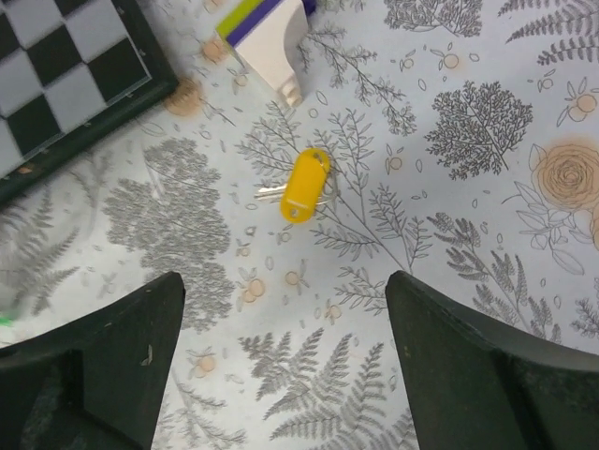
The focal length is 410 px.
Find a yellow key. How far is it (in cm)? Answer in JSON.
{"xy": [311, 166], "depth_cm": 25.5}
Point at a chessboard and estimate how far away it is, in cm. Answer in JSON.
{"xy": [19, 75], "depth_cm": 28.1}
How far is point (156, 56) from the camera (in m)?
0.262
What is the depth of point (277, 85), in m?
0.237
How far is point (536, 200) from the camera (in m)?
0.237
